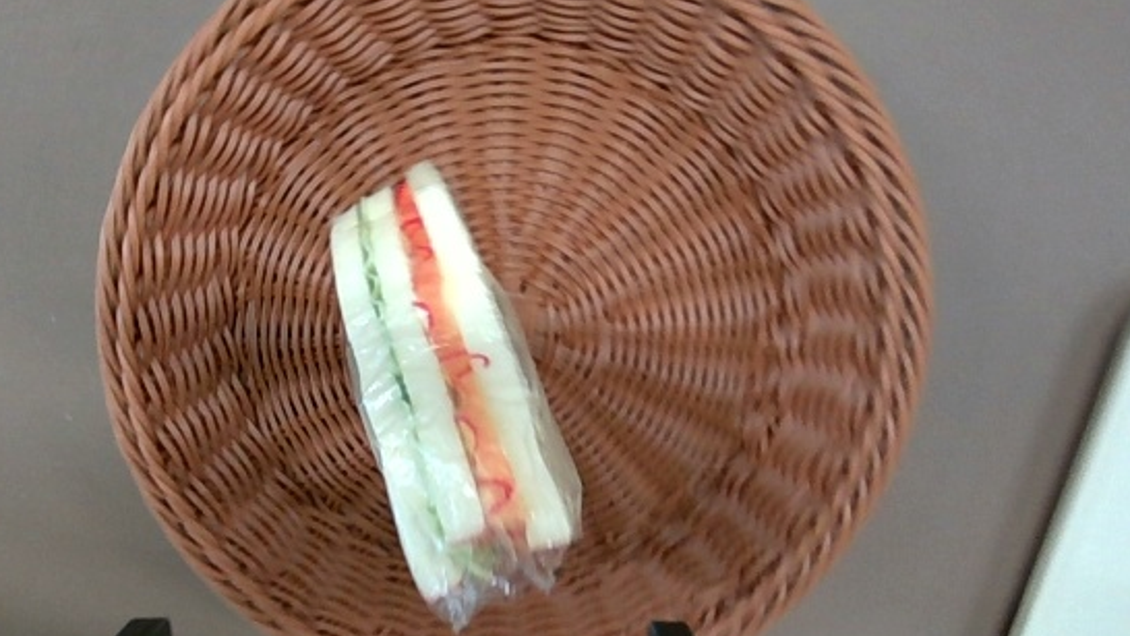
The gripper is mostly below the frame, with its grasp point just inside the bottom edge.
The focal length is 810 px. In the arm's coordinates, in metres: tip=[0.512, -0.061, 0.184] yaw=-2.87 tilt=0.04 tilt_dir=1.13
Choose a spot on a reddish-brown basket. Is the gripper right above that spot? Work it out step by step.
Reddish-brown basket: pixel (673, 166)
Spot straight below the gripper: (437, 512)
Gap right in the picture ~ 0.086 m
Gap up in the picture ~ 0.101 m
Picture right, in the arm's axes = (cos(yaw), sin(yaw)) = (cos(-2.87), sin(-2.87)) = (-0.963, -0.268)
Picture up, in the arm's axes = (-sin(yaw), cos(yaw)) = (0.268, -0.963)
Move = gap right * picture right + gap up * picture up = 0.086 * (-0.963, -0.268) + 0.101 * (0.268, -0.963) = (-0.056, -0.120) m
Goal = tip + move = (0.512, -0.061) + (-0.056, -0.120) = (0.456, -0.181) m
Length of the move = sqrt((-0.056)**2 + (-0.120)**2) = 0.132 m
Lined up (within 0.02 m)? 0.132 >= 0.02, so no
